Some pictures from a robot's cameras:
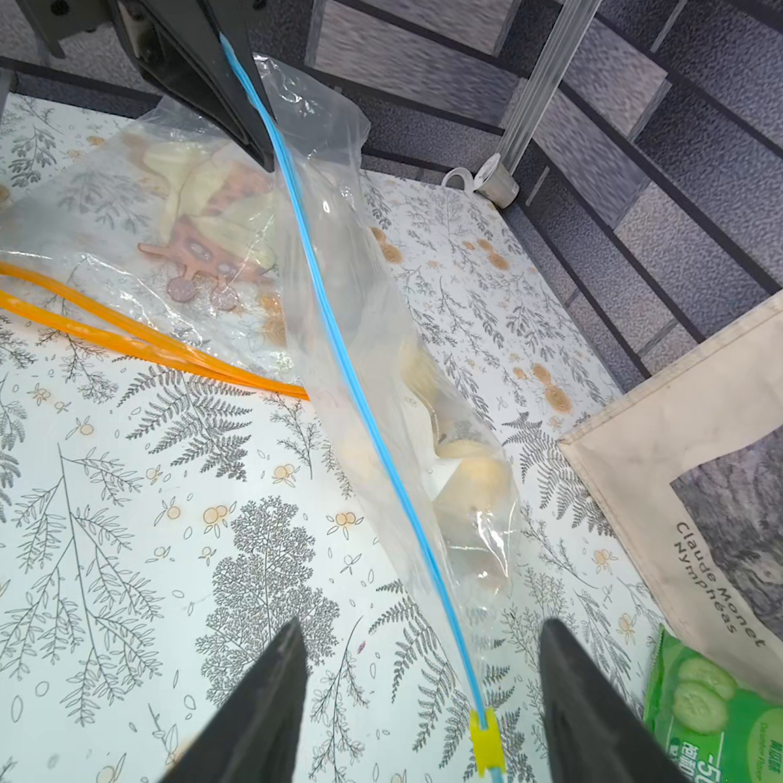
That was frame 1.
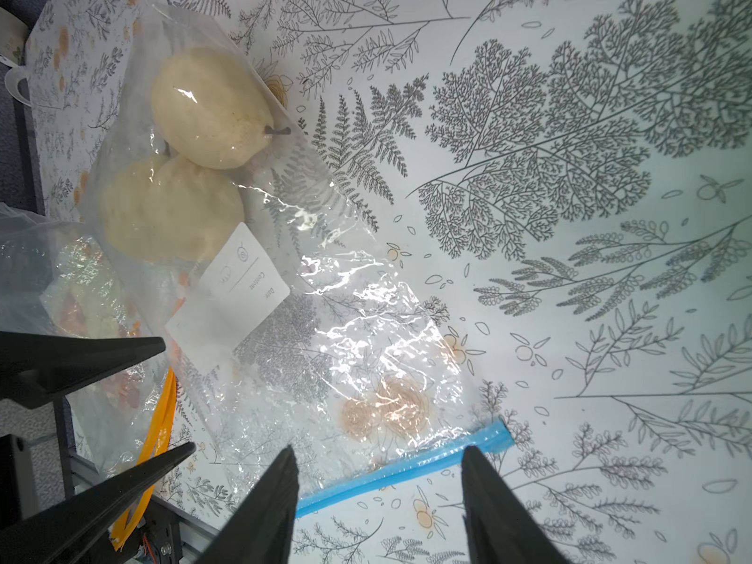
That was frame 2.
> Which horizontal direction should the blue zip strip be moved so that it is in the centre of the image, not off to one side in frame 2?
Left.
